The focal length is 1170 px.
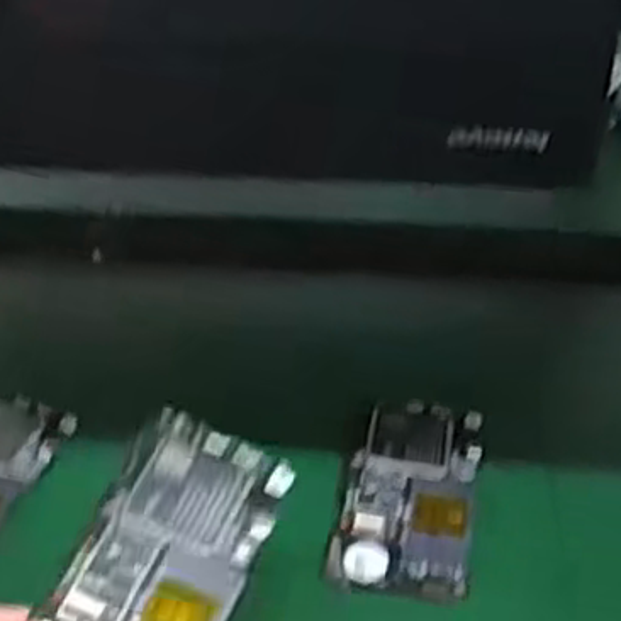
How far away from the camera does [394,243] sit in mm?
713

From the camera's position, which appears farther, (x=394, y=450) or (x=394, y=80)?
(x=394, y=80)

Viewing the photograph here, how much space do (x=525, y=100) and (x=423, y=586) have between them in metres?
0.287

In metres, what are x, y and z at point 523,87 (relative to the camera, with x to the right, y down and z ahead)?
(0.119, -0.125, 0.661)

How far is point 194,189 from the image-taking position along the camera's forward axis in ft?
2.372

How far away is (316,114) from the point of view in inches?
27.33

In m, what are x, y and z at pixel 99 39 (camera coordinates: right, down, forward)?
(-0.124, -0.159, 0.684)

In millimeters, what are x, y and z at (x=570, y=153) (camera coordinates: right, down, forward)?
(151, -91, 682)

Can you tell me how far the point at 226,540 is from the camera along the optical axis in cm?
45.9

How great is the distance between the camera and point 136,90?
69.8 cm

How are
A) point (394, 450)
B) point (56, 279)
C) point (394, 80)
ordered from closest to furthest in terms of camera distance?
point (394, 450), point (394, 80), point (56, 279)

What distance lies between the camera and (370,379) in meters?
0.724

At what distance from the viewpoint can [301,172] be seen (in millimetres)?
708

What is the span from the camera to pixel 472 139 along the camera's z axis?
67.7 centimetres

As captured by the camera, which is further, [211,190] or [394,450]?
[211,190]

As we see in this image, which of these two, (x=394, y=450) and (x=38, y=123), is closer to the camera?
(x=394, y=450)

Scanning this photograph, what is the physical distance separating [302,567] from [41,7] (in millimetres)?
351

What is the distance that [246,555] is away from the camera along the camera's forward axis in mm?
457

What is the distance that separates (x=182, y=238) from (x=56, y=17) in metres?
0.153

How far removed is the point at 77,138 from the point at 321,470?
0.267 meters

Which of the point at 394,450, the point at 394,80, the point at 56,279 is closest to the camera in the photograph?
the point at 394,450

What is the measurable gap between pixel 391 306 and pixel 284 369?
0.078 meters

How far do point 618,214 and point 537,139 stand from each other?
270mm
